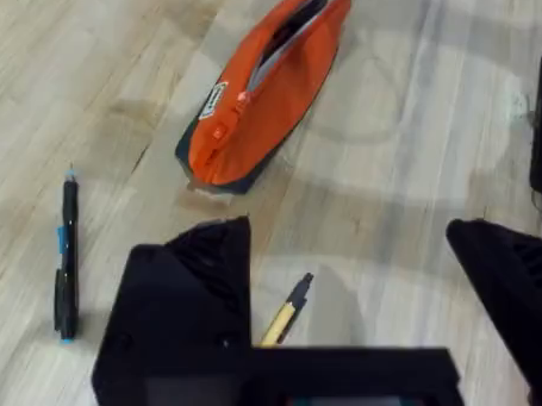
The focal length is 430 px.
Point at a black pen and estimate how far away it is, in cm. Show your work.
Location: (68, 257)
Edge pixels: (66, 175), (66, 341)
Span in pixels = 341 - 175 = 166 px
Real span ≈ 13.5 cm
Distance = focal length × real span / span in pixels = 430 × 13.5 / 166 = 35.0 cm
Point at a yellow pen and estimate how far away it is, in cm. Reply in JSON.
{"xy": [284, 311], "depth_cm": 36.2}
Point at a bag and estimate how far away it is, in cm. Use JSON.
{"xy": [267, 85], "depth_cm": 34.0}
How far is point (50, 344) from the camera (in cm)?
32.8
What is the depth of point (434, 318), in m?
0.393
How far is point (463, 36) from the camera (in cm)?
52.9
